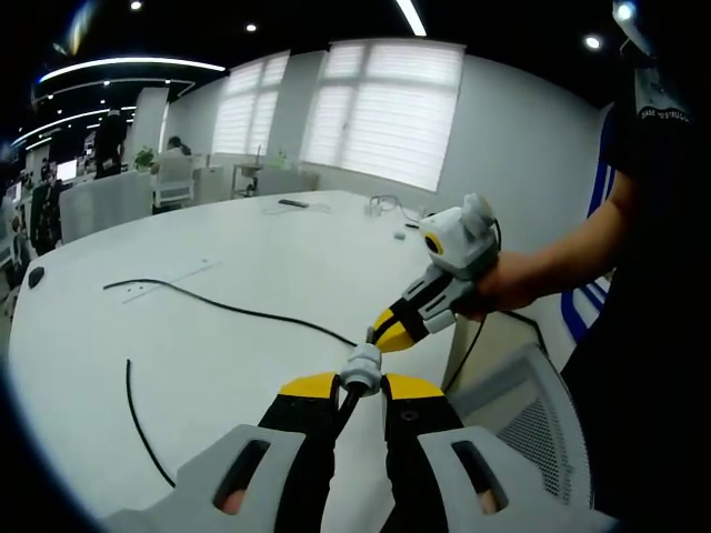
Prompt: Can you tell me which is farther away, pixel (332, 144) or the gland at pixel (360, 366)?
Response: pixel (332, 144)

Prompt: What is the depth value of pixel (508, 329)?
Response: 195 centimeters

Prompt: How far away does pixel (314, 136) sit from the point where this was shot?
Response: 260 centimeters

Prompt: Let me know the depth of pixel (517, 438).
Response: 17 centimeters

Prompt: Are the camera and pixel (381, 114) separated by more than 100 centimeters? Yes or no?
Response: yes

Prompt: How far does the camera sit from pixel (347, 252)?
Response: 77 centimeters

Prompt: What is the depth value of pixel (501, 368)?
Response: 26 centimeters

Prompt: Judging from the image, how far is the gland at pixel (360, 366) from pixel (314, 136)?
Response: 308 centimeters

